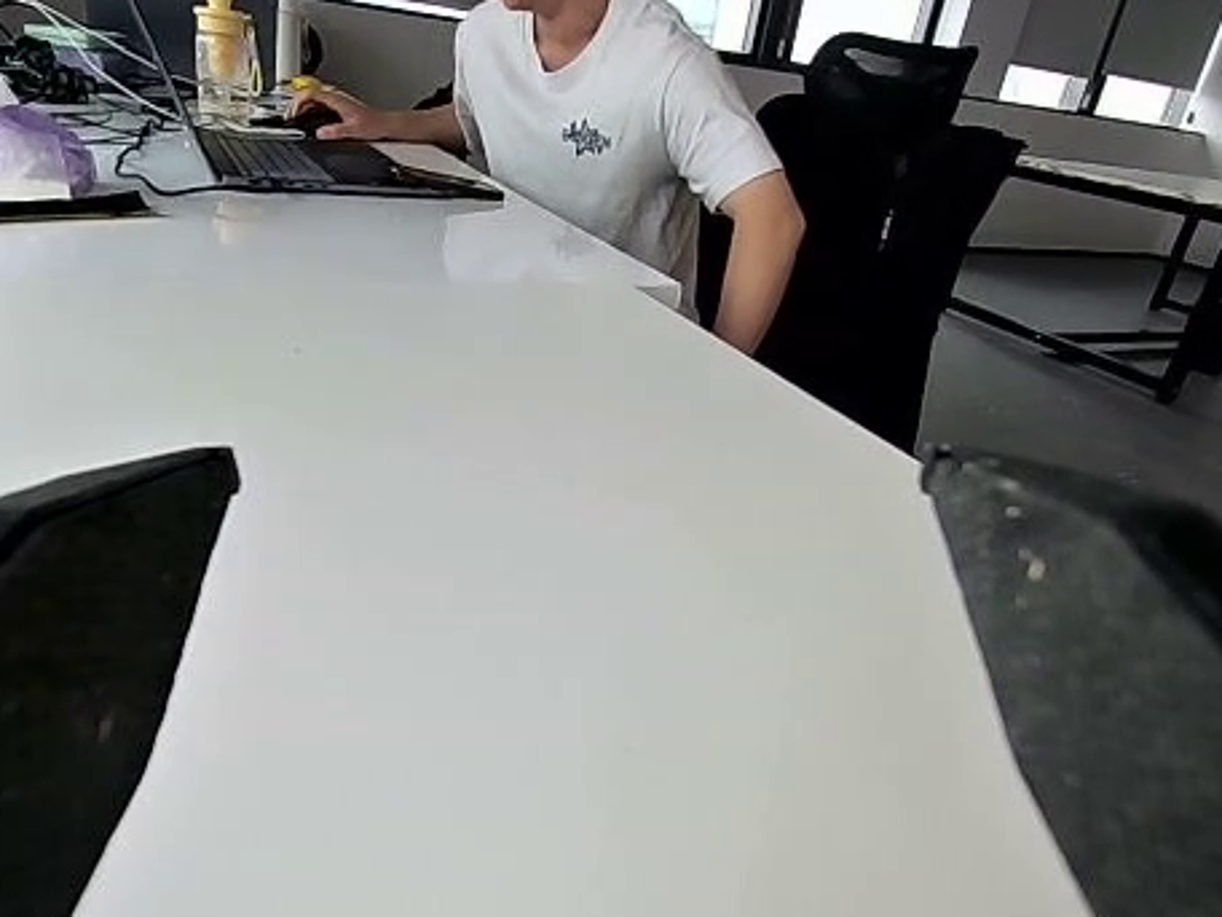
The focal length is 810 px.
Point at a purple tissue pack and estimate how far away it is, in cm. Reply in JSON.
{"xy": [14, 151], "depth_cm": 63.2}
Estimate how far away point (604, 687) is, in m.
0.248
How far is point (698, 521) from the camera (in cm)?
34.4
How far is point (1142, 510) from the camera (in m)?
0.064
